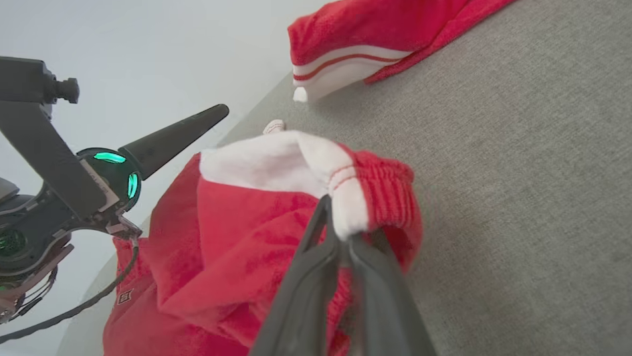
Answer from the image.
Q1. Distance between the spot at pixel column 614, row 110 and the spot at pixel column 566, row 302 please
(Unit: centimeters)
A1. 7.8 centimeters

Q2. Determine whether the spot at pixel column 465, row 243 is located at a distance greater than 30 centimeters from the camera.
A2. Nope

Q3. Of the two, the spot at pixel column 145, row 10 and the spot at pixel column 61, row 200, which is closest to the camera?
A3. The spot at pixel column 61, row 200

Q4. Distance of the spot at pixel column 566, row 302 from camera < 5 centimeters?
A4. Nope

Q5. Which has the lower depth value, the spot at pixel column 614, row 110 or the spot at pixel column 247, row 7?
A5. The spot at pixel column 614, row 110

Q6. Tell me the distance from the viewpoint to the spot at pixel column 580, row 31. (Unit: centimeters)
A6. 14.4 centimeters

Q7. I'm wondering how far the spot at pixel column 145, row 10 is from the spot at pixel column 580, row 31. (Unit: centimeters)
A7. 59.3 centimeters

